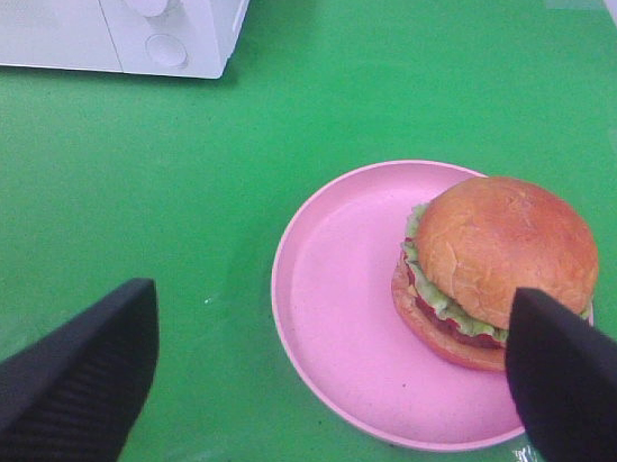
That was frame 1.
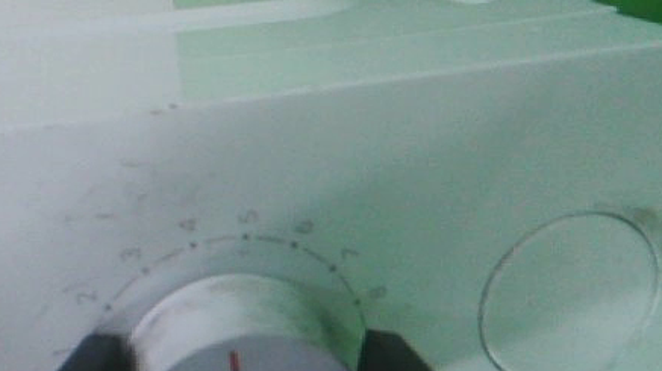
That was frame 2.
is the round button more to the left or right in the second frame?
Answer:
Right.
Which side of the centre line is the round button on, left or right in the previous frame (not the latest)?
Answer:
Left.
